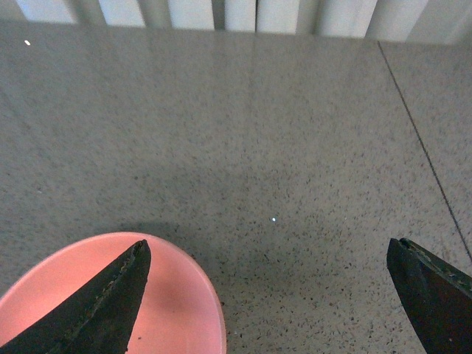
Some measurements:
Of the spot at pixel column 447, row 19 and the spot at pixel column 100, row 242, the spot at pixel column 100, row 242 is higher.
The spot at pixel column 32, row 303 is 4.3 centimeters above the work surface.
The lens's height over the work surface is 24.3 centimeters.
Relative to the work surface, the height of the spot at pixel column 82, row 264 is 4.5 centimeters.
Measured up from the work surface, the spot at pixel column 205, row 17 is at 2.7 centimeters.
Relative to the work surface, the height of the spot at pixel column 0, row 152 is 0.0 centimeters.
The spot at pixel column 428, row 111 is 0.0 centimeters above the work surface.
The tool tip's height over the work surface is 14.9 centimeters.
